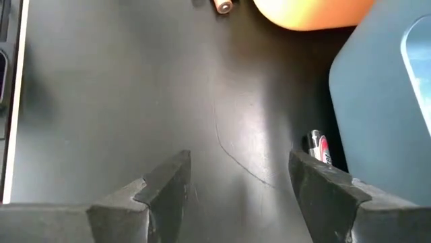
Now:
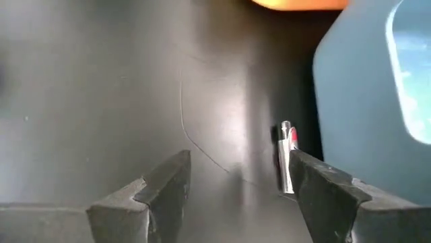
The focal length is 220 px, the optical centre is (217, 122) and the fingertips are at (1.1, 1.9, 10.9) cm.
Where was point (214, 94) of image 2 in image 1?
[243, 108]
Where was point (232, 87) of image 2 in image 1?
[259, 101]
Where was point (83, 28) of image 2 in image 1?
[123, 57]
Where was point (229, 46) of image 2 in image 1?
[254, 65]
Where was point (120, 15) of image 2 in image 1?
[155, 43]
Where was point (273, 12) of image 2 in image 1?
[292, 33]
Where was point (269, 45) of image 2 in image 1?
[291, 63]
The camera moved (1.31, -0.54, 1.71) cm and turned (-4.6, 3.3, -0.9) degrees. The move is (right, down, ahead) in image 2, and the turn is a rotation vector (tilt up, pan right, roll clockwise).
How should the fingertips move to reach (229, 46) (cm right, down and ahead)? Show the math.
Same point in image 1: (254, 65)
Lens distortion: small
With the camera's turn undone = (254, 65) rotated by (4.6, -3.3, 0.9) degrees = (243, 47)
Disparity in x = 243 − 229 = 14 px
Pixels from centre = 243 − 217 = 26 px
Depth = (focal length × move right − pixels from centre × move ahead) / disparity = (220 × 1.31 − 26 × 1.71) / 14 = (288.2 − 44.46) / 14 = 243.74 / 14 = 17.4 cm
Right of the camera = (x − centre x) × depth / focal length = (229 − 217) × 17.4 / 220 = 0.9 cm
Down from the camera = (y − centre y) × depth / focal length = (46 − 122) × 17.4 / 220 = -6.0 cm
Offset = (right, down, depth) − fingertips = (0.9, -6.0, 17.4) − (1.1, 1.9, 10.9) = (-0.2, -7.9, 6.5) cm
Between the fingers? no
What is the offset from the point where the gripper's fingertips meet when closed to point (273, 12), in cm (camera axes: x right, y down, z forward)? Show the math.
Same point in image 1: (292, 33)
Lens distortion: small
With the camera's turn undone = (292, 33) rotated by (4.6, -3.3, 0.9) degrees = (282, 15)
Disparity in x = 282 − 273 = 9 px, too small to triangulate
Depth ≈ 19.0 cm
Right of the camera = (x − centre x) × depth / focal length = (273 − 217) × 19.0 / 220 = 4.8 cm
Down from the camera = (y − centre y) × depth / focal length = (12 − 122) × 19.0 / 220 = -9.5 cm
Offset = (right, down, depth) − fingertips = (4.8, -9.5, 19.0) − (1.1, 1.9, 10.9) = (3.7, -11.4, 8.1) cm
Between the fingers? no
